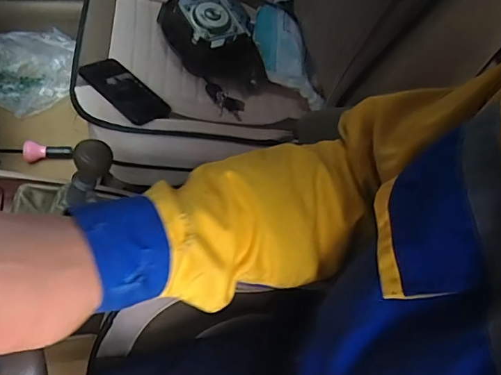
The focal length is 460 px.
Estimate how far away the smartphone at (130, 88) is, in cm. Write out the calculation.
Opposite edges: (91, 63), (156, 119)
True size across the view ≈ 14.5 cm
Apparent size = √((156 - 91)² + (119 - 63)²) = 86 px
Depth = focal length × true size / apparent size = 460 × 14.5 / 86 = 77.6 cm
